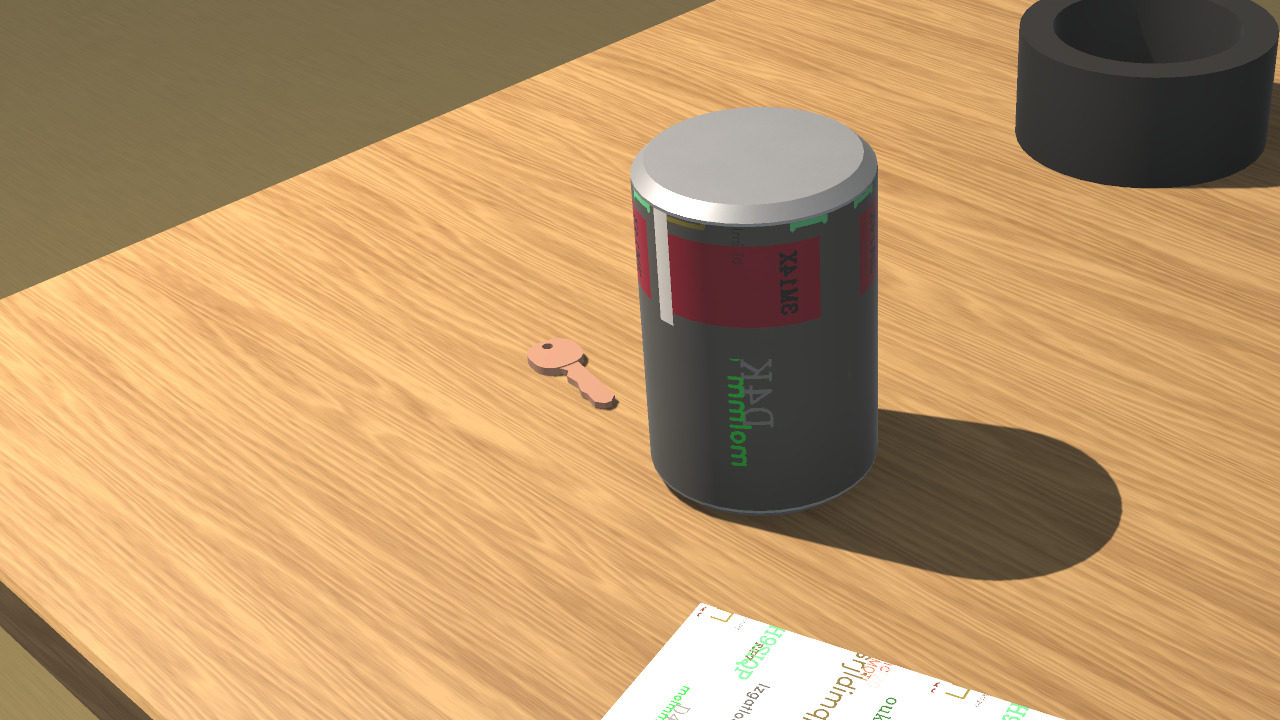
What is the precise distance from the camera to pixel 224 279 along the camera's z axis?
770 mm

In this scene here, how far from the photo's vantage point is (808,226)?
56.0 cm

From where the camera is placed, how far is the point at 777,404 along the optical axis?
1.933 ft

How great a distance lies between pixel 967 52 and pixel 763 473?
0.373m

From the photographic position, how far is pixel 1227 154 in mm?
784

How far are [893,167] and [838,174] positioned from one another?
9.86 inches

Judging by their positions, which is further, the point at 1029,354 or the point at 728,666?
the point at 1029,354

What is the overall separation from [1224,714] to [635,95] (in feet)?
1.487

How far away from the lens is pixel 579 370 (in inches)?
27.20

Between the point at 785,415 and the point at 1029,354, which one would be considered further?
the point at 1029,354

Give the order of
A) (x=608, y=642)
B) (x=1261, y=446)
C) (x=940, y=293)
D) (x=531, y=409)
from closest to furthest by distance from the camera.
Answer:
(x=608, y=642)
(x=1261, y=446)
(x=531, y=409)
(x=940, y=293)

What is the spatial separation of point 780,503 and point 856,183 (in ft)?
0.345

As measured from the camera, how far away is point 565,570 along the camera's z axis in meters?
0.599

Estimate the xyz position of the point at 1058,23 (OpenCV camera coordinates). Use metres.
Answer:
(0.175, -0.141, 0.823)

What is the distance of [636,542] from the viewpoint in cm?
60.9

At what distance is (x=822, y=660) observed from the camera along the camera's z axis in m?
0.534

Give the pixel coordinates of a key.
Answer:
(570,365)

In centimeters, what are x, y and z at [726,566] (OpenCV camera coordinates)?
(2.6, 6.3, 59.6)
